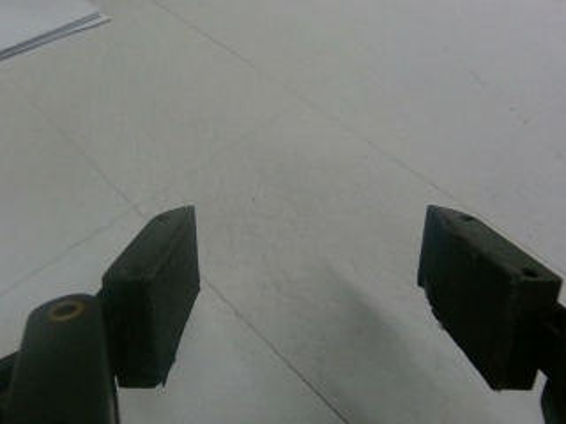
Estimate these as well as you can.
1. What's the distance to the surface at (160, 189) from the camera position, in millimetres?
145 mm
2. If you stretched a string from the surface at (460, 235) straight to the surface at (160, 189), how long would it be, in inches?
4.2 in
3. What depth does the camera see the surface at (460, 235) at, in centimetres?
8.2 cm
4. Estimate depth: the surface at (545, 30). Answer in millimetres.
236 mm
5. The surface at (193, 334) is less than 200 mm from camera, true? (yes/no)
Yes
